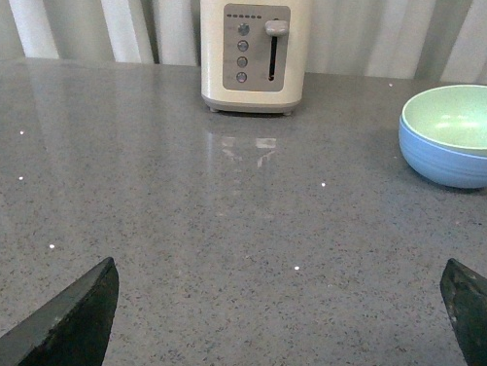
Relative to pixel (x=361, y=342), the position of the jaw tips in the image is higher.
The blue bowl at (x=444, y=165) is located 34.4 cm from the end effector's fingertips.
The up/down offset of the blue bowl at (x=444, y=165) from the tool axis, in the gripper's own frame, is 10.0 cm down.
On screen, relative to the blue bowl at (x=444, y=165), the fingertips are lower.
